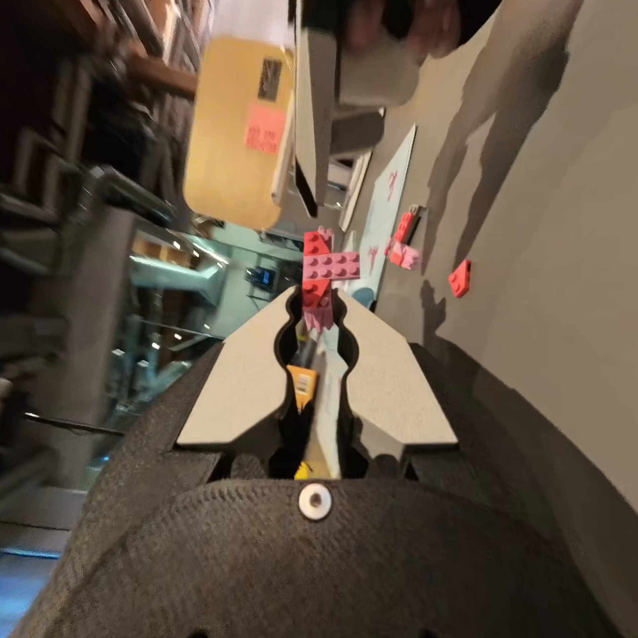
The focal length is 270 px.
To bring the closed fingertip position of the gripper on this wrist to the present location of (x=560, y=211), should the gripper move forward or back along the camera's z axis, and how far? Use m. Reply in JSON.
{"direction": "back", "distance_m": 0.049}

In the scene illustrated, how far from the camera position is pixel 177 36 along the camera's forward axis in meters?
2.789

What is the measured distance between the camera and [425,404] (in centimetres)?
7.3

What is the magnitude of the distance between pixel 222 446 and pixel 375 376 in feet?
0.152

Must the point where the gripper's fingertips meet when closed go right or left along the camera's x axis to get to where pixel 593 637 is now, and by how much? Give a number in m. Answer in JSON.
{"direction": "right", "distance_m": 0.040}

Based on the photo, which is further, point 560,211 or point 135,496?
point 560,211

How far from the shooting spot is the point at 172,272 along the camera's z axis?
470.6cm

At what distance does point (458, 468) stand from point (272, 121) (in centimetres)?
66.0

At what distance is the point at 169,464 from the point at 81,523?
0.016m

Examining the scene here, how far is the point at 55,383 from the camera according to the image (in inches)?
106.54

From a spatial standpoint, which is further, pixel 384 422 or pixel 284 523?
pixel 384 422

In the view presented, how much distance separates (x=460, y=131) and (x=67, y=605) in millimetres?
276

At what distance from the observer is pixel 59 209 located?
7.982 feet

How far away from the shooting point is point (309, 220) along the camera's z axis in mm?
4346

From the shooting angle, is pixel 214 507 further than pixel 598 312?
No

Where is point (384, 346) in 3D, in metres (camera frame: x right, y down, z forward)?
(0.023, 0.010, 0.095)

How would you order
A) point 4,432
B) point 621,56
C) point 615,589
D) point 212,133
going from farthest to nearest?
point 4,432 > point 212,133 > point 621,56 > point 615,589

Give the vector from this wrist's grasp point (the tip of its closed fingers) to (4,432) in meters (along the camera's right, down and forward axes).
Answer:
(-0.894, 0.337, 0.607)

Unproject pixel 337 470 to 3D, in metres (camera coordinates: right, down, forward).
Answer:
(0.019, 0.155, 0.275)

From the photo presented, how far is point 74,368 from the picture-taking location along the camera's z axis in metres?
2.719

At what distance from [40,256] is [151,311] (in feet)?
7.025

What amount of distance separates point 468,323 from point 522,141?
0.093m

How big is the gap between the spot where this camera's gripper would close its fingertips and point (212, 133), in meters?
0.608

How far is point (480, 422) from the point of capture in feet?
0.227

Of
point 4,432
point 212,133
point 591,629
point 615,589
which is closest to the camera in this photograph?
point 591,629

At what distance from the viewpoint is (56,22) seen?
211.9cm

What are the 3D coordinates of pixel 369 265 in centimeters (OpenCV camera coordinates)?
(6.3, -6.6, 33.1)
